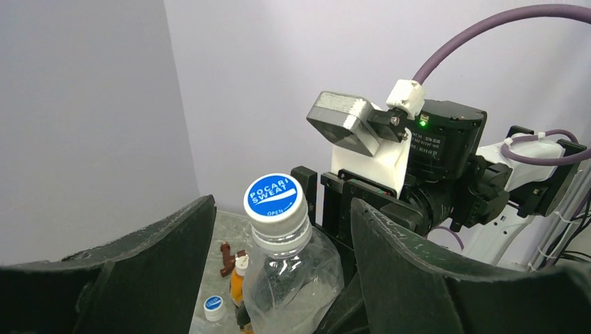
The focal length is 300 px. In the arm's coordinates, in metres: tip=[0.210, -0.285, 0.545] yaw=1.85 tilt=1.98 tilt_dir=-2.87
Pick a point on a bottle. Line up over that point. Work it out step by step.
Bottle: pixel (292, 285)
Where the gripper would land: (282, 204)
Offset right in the picture: about 0.005 m
Offset up in the picture: about -0.012 m
Picture right, in the arm's axes = (cos(yaw), sin(yaw)) = (cos(1.85), sin(1.85)) = (-0.276, 0.961)
Picture up, in the arm's axes = (-sin(yaw), cos(yaw)) = (-0.961, -0.276)
Move = offset right * picture right + offset up * picture up = 0.005 * (-0.276, 0.961) + (-0.012) * (-0.961, -0.276) = (0.010, 0.008) m
Goal = tip + move = (0.210, -0.285) + (0.010, 0.008) = (0.220, -0.277) m
Distance to move = sqrt(0.010^2 + 0.008^2) = 0.013 m
Lined up before the move (within 0.02 m)? 0.013 < 0.02, so yes
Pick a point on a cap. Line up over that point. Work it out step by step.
Cap: pixel (214, 309)
Where the gripper would land: (282, 204)
Offset right in the picture: about -0.120 m
Offset up in the picture: about 0.178 m (measured parallel to the ground, though from here the point appears below the landing spot)
Picture right, in the arm's axes = (cos(yaw), sin(yaw)) = (cos(1.85), sin(1.85)) = (-0.276, 0.961)
Picture up, in the arm's axes = (-sin(yaw), cos(yaw)) = (-0.961, -0.276)
Move = offset right * picture right + offset up * picture up = -0.120 * (-0.276, 0.961) + 0.178 * (-0.961, -0.276) = (-0.138, -0.164) m
Goal = tip + move = (0.210, -0.285) + (-0.138, -0.164) = (0.072, -0.449) m
Distance to move = sqrt((-0.138)^2 + (-0.164)^2) = 0.214 m
Lined up before the move (within 0.02 m)? 0.214 >= 0.02, so no
